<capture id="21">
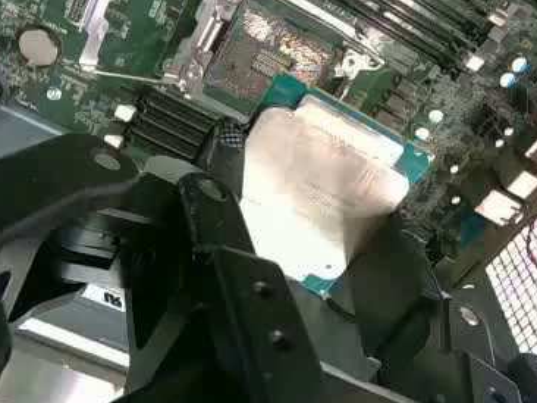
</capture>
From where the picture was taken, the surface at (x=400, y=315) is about 0.13 m away.
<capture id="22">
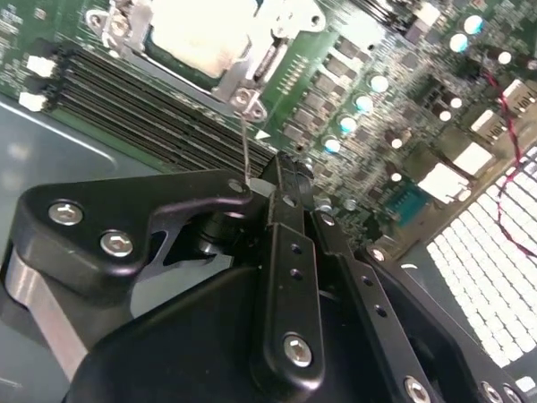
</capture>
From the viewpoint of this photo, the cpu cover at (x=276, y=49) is 0.18 m away.
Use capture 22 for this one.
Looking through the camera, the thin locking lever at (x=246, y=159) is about 0.21 m away.
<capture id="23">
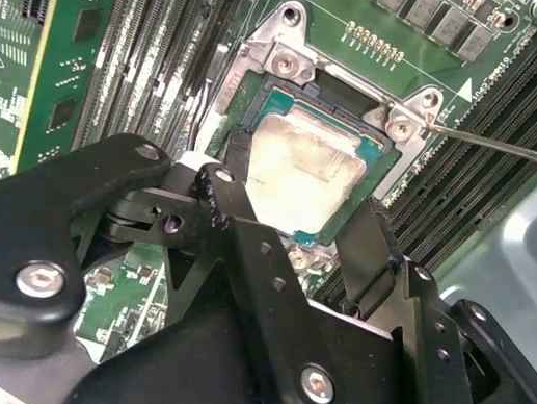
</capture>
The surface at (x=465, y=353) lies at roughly 0.10 m from the camera.
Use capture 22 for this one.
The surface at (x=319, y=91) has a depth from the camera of 0.19 m.
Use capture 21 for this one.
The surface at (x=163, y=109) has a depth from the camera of 0.33 m.
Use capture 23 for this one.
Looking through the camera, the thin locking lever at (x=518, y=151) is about 0.15 m away.
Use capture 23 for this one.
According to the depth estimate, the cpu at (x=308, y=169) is 0.15 m from the camera.
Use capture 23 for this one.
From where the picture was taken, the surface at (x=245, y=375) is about 0.06 m away.
